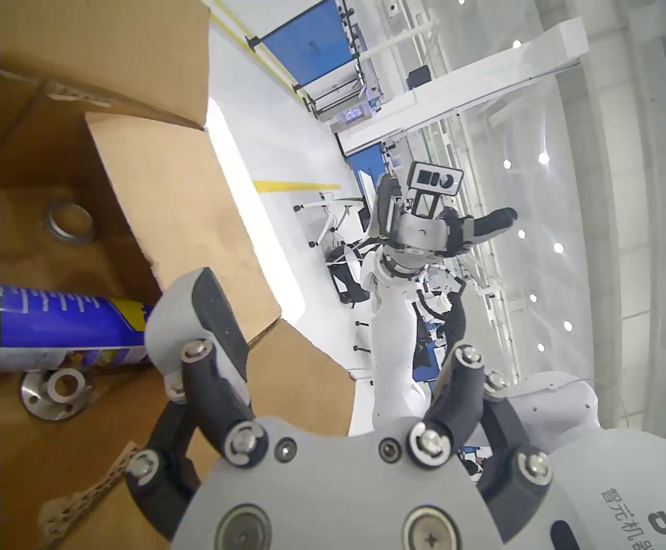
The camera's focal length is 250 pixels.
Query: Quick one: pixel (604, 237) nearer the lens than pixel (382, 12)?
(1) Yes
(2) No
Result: 1
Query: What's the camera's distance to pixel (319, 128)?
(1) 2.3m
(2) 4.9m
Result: 2
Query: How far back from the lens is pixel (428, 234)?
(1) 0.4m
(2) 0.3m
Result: 2
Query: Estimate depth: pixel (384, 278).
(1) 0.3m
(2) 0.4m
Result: 2
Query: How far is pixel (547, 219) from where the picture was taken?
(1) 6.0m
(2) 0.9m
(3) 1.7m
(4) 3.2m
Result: 1
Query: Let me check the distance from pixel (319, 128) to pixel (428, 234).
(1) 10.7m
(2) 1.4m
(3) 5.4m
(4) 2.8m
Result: 3
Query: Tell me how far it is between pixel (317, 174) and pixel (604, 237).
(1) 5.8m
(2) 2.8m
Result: 1
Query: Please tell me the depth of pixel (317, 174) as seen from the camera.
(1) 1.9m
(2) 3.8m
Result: 2
